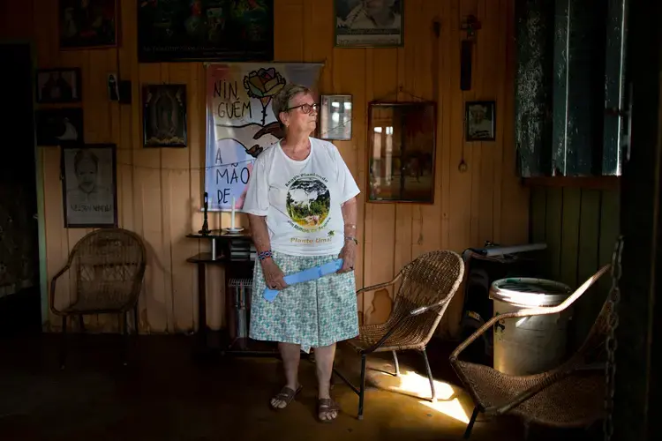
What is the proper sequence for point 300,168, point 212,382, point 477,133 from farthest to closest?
point 477,133 > point 212,382 > point 300,168

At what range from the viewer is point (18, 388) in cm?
315

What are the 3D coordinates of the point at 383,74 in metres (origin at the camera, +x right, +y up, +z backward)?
(0.38, 1.05, -3.95)

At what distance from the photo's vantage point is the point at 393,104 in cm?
394

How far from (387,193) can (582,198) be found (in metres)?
1.38

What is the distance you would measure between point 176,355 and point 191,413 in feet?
3.14

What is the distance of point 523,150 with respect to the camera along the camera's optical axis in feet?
11.4

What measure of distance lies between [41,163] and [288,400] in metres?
2.72

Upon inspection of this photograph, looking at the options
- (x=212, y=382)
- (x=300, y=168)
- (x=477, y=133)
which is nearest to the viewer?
(x=300, y=168)

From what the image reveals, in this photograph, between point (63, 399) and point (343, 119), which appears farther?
point (343, 119)

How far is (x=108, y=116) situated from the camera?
13.4 feet

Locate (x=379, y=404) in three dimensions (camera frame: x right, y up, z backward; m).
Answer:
(0.26, -0.99, -2.95)

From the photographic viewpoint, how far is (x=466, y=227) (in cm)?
401

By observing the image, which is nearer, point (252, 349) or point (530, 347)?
point (530, 347)

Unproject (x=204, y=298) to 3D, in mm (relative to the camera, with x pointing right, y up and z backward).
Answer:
(-857, -529, -3707)

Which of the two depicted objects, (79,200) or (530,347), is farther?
(79,200)

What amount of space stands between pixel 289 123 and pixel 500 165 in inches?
75.6

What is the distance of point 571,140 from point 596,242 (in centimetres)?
54

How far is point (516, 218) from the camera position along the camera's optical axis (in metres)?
3.98

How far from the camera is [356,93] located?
3.97 metres

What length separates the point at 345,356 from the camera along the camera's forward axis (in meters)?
3.74

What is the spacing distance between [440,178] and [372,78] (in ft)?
2.87

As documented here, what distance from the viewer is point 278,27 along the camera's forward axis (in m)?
3.96
